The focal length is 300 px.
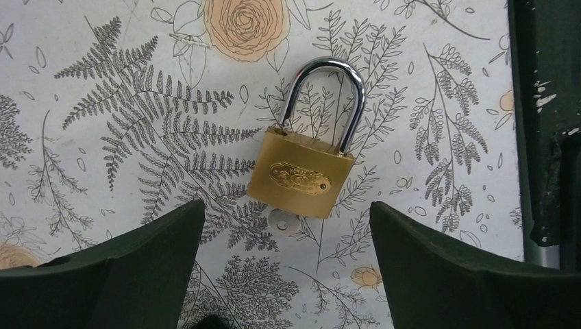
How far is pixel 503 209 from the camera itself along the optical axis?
173 mm

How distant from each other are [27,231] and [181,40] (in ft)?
0.564

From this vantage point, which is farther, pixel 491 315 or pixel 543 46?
pixel 543 46

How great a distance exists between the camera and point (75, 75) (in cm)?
15.3

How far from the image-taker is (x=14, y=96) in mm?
159

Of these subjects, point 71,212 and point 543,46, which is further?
point 71,212

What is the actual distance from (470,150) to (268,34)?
0.402 feet

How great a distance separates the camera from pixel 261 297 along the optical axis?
0.212 meters

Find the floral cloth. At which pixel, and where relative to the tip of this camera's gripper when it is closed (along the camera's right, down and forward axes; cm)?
(103, 82), offset (-9.7, -6.3, 0.4)

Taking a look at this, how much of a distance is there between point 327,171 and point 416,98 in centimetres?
5.9

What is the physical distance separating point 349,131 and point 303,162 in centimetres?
2.9

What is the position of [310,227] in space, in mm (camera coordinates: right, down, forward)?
(12, 37, 185)

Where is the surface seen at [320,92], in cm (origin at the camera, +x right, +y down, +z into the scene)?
(1.5, -3.8, 15.1)

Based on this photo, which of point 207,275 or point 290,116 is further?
point 207,275

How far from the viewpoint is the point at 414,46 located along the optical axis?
140 millimetres

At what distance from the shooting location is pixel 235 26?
14.0 cm

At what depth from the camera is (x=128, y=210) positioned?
18.6 cm

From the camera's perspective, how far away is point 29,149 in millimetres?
172
